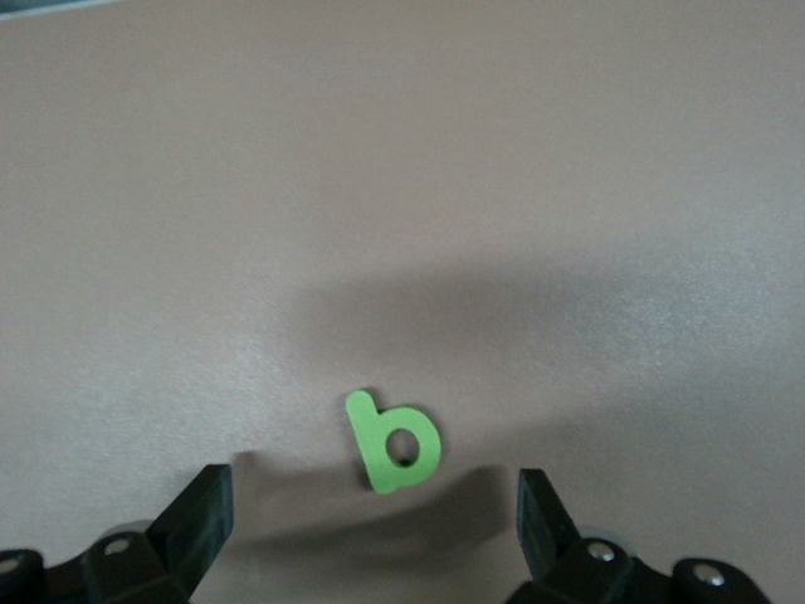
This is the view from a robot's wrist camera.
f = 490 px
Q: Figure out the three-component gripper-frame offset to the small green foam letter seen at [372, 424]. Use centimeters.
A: 0.0 cm to the left, then 2.7 cm up, then 1.0 cm back
